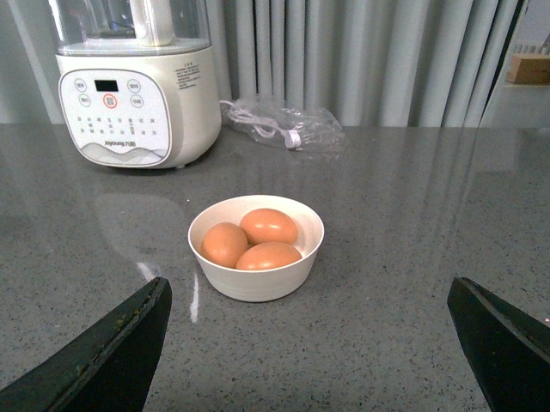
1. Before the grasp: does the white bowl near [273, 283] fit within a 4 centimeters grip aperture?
no
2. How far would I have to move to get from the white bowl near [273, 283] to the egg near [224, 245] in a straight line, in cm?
5.7 centimeters
